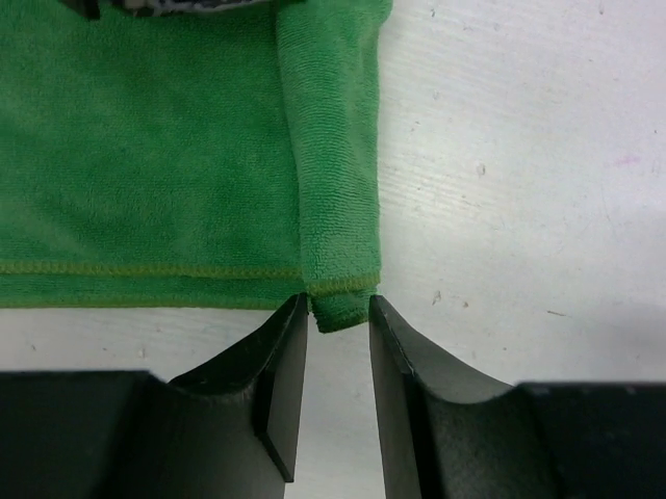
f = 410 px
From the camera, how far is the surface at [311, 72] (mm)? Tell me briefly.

Estimated at 155 millimetres.

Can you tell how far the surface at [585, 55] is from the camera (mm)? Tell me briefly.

Roughly 194 millimetres from the viewpoint.

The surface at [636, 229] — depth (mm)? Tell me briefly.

About 205 millimetres from the camera.

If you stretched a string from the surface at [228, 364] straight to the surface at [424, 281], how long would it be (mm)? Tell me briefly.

roughly 133 millimetres

